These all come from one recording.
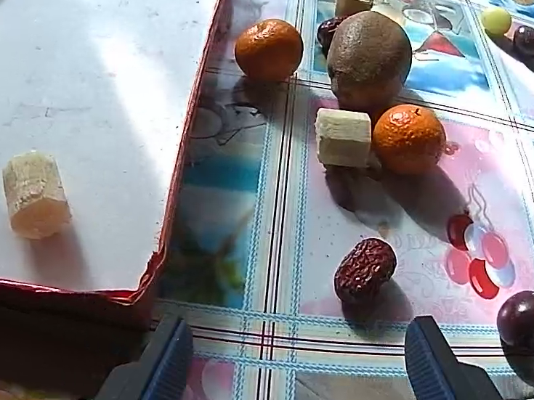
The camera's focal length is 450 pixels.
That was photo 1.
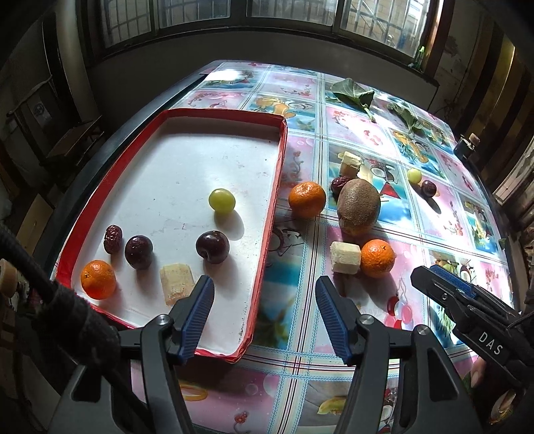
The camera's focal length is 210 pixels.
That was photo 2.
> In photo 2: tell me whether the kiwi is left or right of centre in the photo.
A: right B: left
A: right
